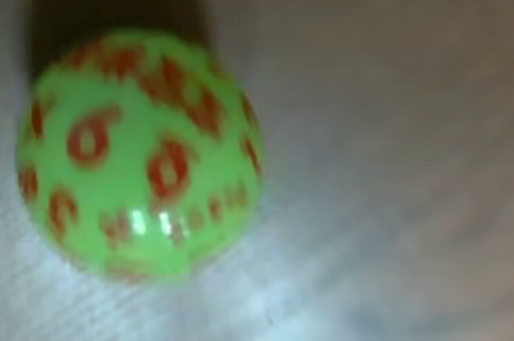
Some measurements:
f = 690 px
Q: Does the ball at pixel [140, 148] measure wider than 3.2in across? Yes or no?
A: no
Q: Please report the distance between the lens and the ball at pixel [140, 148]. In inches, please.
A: 6.1
